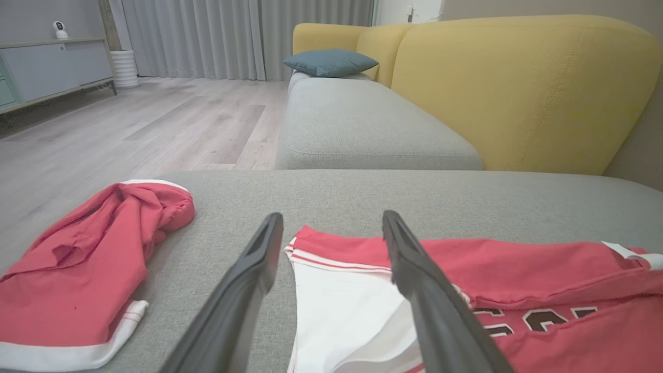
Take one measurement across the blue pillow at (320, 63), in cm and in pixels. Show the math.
Real size: about 64.7 cm
Edge pixels: (284, 63), (378, 63)
Size in the image = 378 - 284 = 94 px
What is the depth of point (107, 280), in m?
0.212
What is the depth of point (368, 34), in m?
2.156
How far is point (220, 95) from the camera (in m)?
2.562
